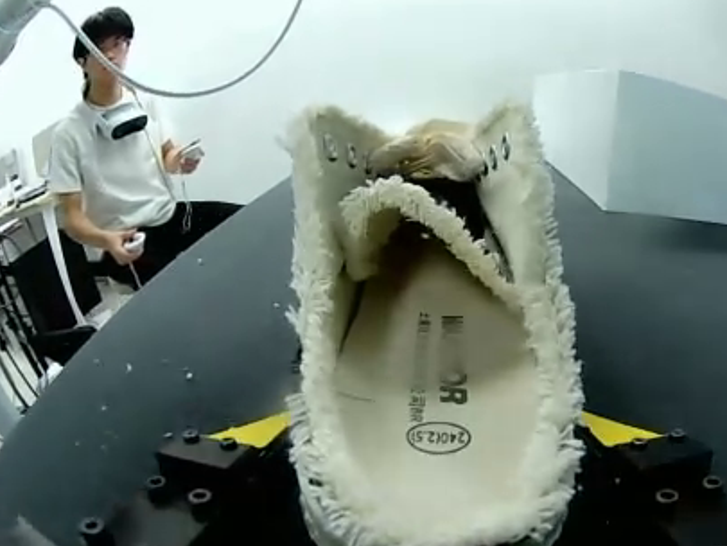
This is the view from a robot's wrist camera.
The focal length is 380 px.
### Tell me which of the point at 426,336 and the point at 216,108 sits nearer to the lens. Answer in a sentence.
It's the point at 426,336.

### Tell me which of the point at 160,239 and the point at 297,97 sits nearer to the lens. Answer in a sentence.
It's the point at 160,239.

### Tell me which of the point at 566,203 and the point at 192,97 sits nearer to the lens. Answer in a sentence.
It's the point at 566,203.

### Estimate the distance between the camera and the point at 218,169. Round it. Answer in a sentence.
The depth is 1.6 meters.

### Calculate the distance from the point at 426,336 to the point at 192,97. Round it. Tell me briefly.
Roughly 1.8 meters.

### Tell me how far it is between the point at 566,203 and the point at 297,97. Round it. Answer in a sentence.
They're about 1.4 meters apart.

